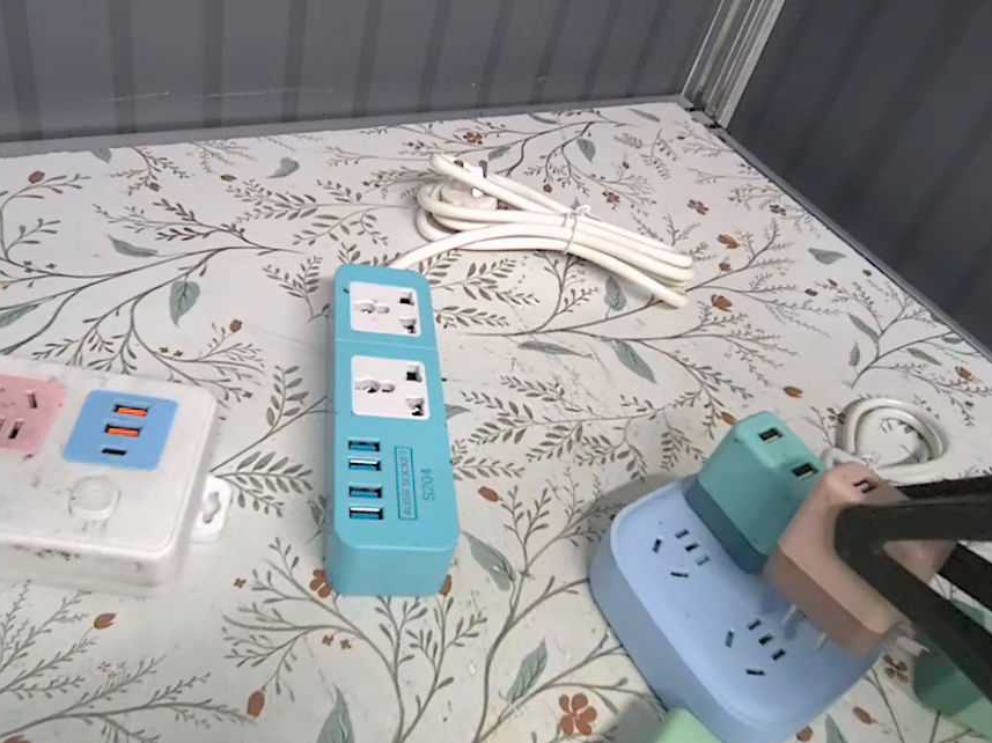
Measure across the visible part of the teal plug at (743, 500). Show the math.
Physical span ≈ 5.1 cm
Edge pixels: (717, 540), (791, 429)
Apparent span = √((791 − 717)² + (540 − 429)²) = 133 px
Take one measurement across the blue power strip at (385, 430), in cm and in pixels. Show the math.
Physical span ≈ 4.9 cm
Edge pixels: (331, 431), (448, 430)
Apparent span = √((448 − 331)² + (431 − 430)²) = 117 px
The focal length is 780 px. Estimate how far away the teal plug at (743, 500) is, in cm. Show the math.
Depth = focal length × physical span ÷ apparent span = 780 × 5.1 ÷ 133 = 29.9 cm
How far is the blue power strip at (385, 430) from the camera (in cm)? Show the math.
Depth = focal length × physical span ÷ apparent span = 780 × 4.9 ÷ 117 = 32.7 cm
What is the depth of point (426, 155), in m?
0.546
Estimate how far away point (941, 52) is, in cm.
59.8
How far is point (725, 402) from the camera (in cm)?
43.7
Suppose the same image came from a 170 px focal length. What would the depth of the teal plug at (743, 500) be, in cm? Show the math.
Depth = focal length × physical span ÷ apparent span = 170 × 5.1 ÷ 133 = 6.5 cm
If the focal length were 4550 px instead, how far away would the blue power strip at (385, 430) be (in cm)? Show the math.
Depth = focal length × physical span ÷ apparent span = 4550 × 4.9 ÷ 117 = 190.6 cm
